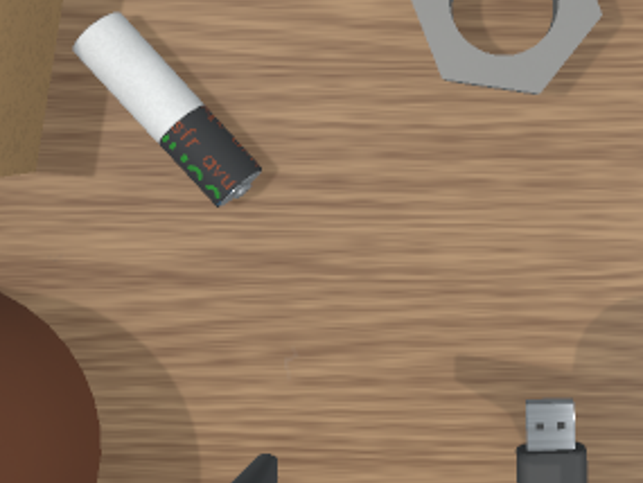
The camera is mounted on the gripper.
1. How far from the battery seen at (x=168, y=109) is the spot at pixel (x=215, y=226)?
3.3 cm
2. For this image, determine the depth of the battery seen at (x=168, y=109).
23.4 cm
3. Distance between the spot at pixel (x=614, y=109) and the spot at pixel (x=242, y=353) please
11.2 cm
